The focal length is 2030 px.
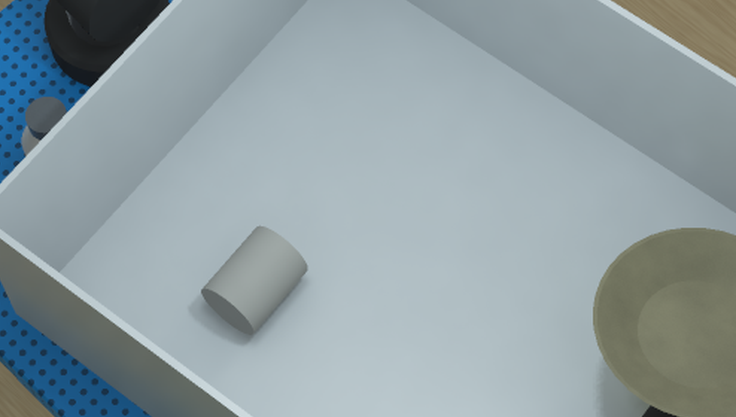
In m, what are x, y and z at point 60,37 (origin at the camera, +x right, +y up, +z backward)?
(-0.242, 0.134, -1.593)

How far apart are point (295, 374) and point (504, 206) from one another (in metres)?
0.208

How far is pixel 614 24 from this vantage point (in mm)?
1448

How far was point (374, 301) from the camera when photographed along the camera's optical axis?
1.522 m

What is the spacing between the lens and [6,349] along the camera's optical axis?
151.6cm

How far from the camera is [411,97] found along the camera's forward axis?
1.597 m

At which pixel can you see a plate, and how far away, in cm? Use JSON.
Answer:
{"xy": [702, 323], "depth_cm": 140.8}

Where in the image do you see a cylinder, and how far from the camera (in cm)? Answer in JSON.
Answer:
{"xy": [255, 280], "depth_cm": 147.9}

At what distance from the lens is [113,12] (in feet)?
4.994

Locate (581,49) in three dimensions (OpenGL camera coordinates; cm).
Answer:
(15.8, 11.7, -150.8)

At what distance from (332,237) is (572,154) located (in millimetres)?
197

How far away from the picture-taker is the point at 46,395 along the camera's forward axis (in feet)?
4.918

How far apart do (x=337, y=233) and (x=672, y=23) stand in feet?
3.173

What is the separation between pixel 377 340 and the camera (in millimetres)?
1508

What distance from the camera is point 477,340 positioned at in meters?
1.506

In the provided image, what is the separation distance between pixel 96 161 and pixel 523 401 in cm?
35.8
